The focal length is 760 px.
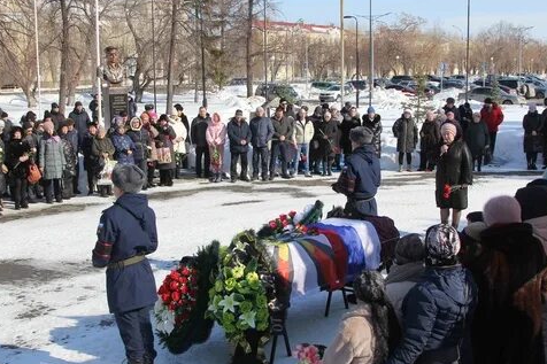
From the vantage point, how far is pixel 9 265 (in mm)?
10261

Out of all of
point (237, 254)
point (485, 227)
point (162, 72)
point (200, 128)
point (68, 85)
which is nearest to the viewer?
point (485, 227)

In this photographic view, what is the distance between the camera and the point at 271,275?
610 cm

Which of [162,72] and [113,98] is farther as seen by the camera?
[162,72]

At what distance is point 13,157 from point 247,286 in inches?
381

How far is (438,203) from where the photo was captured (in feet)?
34.1

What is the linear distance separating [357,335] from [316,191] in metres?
12.3

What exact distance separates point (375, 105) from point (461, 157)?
35.0 m

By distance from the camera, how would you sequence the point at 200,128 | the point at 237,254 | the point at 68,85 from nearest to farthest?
the point at 237,254, the point at 200,128, the point at 68,85

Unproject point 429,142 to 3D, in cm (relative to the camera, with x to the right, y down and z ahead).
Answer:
(395, -99, 1934)

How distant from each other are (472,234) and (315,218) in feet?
8.72

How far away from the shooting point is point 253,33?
48.4 meters

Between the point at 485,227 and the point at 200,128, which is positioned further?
the point at 200,128

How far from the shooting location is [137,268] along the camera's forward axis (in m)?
5.84

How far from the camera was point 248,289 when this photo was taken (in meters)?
5.94

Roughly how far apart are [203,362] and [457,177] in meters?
4.99

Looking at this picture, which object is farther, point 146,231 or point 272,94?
point 272,94

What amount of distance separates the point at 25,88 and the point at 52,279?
85.3ft

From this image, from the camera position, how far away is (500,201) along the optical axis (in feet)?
16.2

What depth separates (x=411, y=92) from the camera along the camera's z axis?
56120mm

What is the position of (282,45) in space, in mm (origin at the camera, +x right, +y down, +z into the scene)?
(632, -10041, 55865)

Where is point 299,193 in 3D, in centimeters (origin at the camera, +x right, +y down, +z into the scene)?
(55, 25, 1630)

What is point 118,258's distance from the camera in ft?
19.0
